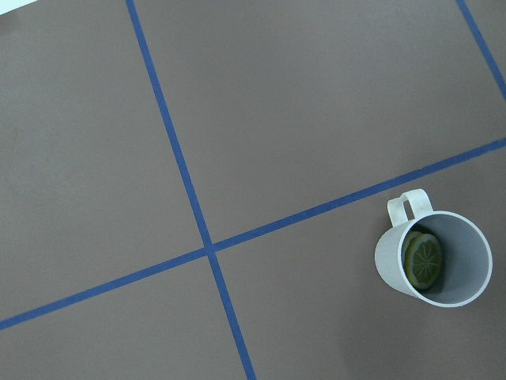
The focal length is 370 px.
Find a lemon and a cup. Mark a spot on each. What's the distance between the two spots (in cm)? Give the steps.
Lemon: pixel (424, 252), depth ~ 39.6 cm
Cup: pixel (462, 280), depth ~ 36.9 cm
Offset across the image ~ 3.6 cm
Depth offset = 39.6 - 36.9 = 2.7 cm
Total distance = sqrt(offset across the image**2 + depth offset**2) = sqrt(3.6**2 + 2.7**2) = 4.5 cm
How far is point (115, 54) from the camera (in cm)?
48.8
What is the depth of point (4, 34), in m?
0.504
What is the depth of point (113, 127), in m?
0.472
